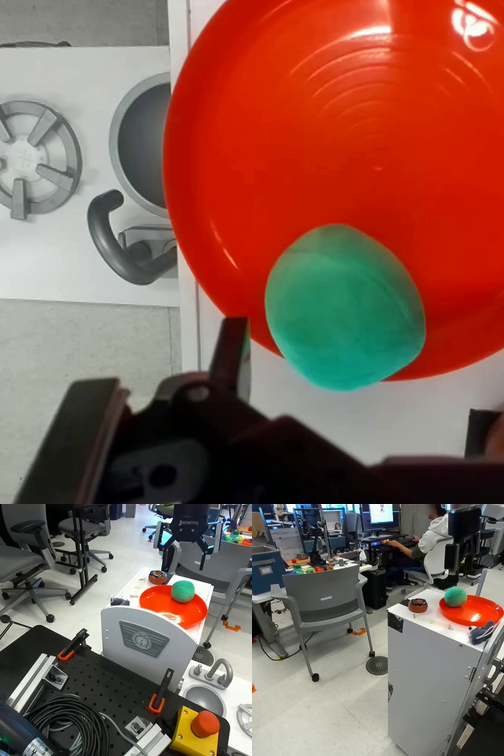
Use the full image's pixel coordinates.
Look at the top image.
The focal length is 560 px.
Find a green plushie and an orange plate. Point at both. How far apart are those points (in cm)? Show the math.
Green plushie: pixel (345, 309), depth ≈ 19.6 cm
Orange plate: pixel (449, 176), depth ≈ 24.0 cm
Difference in the image plane ≈ 7.3 cm
Depth difference = 24.0 - 19.6 = 4.4 cm
Total distance = √(difference in the image plane² + depth difference²) = √(7.3² + 4.4²) = 8.5 cm
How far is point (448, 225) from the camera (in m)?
0.24
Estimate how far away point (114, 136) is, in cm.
63.8
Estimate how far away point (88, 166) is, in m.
0.65
